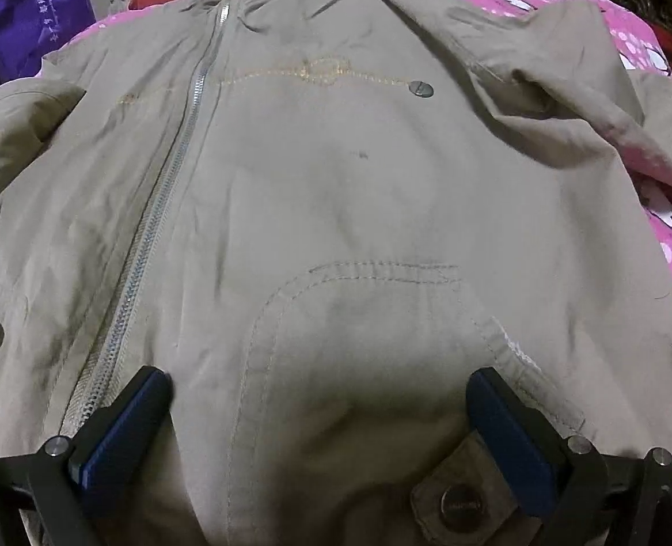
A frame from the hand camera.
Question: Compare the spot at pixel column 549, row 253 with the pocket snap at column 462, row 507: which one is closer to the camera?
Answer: The pocket snap at column 462, row 507.

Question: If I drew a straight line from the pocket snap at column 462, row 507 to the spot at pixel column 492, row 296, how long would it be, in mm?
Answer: ~72 mm.

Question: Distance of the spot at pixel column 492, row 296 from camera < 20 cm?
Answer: Yes.

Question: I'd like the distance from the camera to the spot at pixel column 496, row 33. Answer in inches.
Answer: ~7.7 in.

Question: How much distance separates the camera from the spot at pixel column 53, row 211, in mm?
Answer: ~155 mm.

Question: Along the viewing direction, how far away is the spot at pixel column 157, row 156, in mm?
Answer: ~169 mm.

